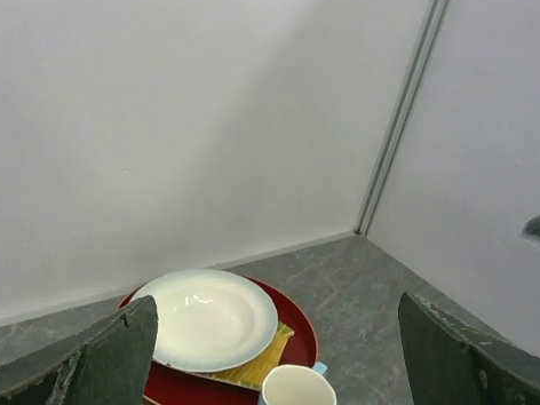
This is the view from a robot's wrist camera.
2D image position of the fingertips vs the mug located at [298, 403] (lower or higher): Higher.
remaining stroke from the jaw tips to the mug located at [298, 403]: 0.097 m.
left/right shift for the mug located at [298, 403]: 0.017 m to the right.
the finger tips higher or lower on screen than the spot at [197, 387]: Higher.
